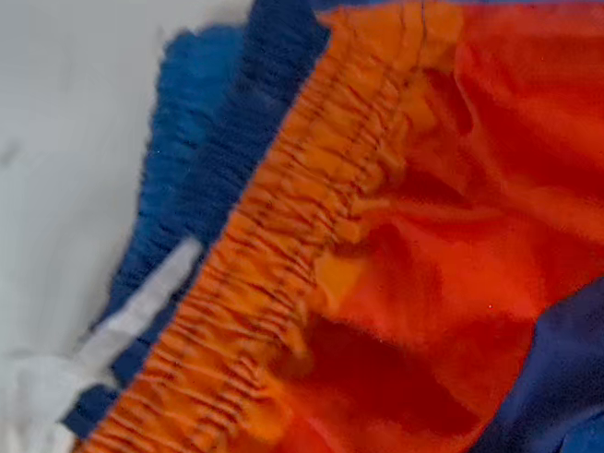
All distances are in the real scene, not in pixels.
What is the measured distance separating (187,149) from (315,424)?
0.080 metres

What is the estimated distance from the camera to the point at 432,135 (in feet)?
0.582

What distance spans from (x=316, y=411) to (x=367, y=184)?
0.192 ft

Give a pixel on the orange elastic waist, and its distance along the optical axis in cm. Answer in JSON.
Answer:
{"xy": [276, 234], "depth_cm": 18.1}

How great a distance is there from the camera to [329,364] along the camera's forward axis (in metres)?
0.183

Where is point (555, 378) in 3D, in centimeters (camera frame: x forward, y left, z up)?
(19.1, -8.1, -4.7)

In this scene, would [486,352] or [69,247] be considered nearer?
[486,352]

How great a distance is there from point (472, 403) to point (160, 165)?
11.2 centimetres

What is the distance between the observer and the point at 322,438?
6.99 inches

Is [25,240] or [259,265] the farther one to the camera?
[25,240]

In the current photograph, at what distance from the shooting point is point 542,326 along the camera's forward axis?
0.618ft

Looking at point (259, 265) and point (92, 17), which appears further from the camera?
point (92, 17)

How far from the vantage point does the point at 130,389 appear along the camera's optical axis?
17.3 cm

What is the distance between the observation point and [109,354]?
0.587 feet

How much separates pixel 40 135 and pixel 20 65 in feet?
0.076

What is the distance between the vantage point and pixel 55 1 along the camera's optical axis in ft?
0.796

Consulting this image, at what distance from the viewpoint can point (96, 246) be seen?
234 millimetres

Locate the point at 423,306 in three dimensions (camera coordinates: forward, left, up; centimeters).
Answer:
(18.9, -3.7, -2.3)
